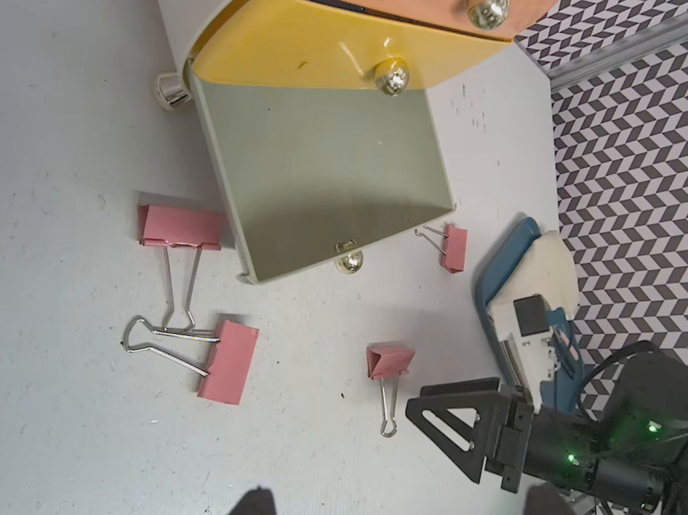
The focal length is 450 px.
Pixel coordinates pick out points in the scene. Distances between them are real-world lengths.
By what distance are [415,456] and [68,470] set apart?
31.8cm

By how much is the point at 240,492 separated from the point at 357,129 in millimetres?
281

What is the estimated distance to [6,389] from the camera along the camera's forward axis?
25.8 cm

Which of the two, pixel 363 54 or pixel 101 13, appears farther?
pixel 101 13

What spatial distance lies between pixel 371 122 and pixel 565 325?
53.4cm

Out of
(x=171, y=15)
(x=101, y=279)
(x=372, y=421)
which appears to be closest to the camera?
(x=171, y=15)

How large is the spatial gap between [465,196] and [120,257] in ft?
1.429

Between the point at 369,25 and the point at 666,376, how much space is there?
295 millimetres

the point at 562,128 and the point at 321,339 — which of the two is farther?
the point at 562,128

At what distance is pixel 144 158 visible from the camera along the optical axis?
31.9 centimetres

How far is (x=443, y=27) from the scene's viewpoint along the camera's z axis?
263mm

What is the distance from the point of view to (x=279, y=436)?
0.368m

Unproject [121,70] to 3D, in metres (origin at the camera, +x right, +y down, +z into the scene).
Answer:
(-0.149, -0.119, 0.314)

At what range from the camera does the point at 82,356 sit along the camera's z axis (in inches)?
11.13

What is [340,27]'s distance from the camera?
226 millimetres

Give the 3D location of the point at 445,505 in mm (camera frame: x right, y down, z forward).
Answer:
(113, 254, 498)

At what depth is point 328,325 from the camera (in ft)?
1.362

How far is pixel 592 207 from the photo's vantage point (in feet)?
2.667

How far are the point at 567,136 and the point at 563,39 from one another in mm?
171

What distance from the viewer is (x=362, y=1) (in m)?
0.212

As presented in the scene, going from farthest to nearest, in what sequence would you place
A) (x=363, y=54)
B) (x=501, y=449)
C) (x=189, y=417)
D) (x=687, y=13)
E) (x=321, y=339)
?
(x=687, y=13)
(x=321, y=339)
(x=501, y=449)
(x=189, y=417)
(x=363, y=54)

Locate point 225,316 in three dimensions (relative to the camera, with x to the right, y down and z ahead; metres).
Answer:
(-0.086, 0.042, 0.347)

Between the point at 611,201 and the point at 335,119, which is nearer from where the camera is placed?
the point at 335,119
